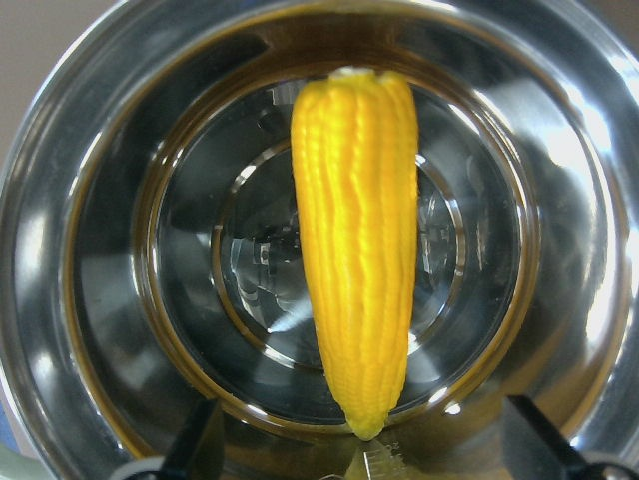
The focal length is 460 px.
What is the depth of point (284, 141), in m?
0.238
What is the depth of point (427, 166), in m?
0.243
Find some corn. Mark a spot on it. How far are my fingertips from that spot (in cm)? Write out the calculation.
Where the fingertips would meet: pixel (357, 407), depth ≈ 16.0 cm
Corn: pixel (353, 129), depth ≈ 17.1 cm
Ahead = object depth − fingertip depth = 17.1 − 16.0 = 1.1 cm
Right of the fingertips ≈ -0.1 cm
Down from the fingertips ≈ -9.9 cm
Distance = √(ahead² + right² + down²) = √(1.1² + (-0.1)² + (-9.9)²) = 10.0 cm
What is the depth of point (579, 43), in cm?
14.4
